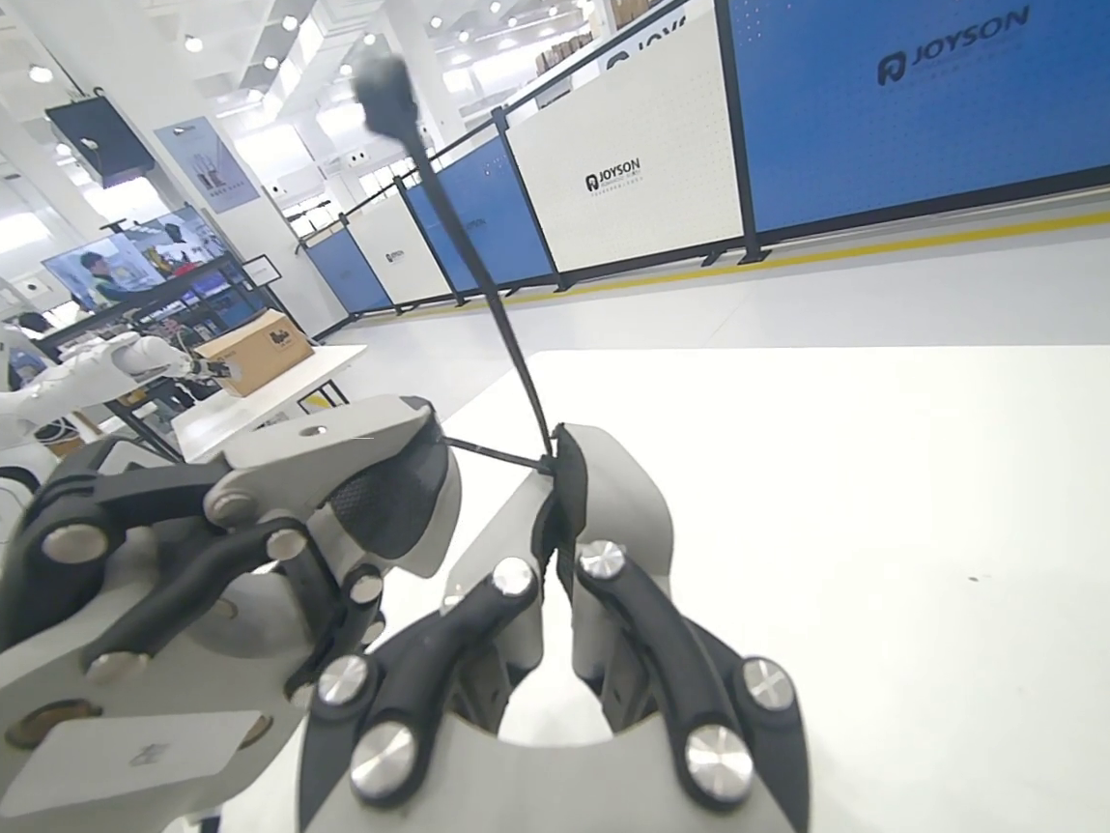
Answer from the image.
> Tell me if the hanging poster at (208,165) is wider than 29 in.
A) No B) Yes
A
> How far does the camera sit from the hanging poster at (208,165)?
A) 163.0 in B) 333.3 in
A
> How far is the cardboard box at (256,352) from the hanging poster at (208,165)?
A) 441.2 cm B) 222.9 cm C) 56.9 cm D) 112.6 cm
A
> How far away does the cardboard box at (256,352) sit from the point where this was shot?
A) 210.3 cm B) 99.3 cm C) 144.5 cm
C
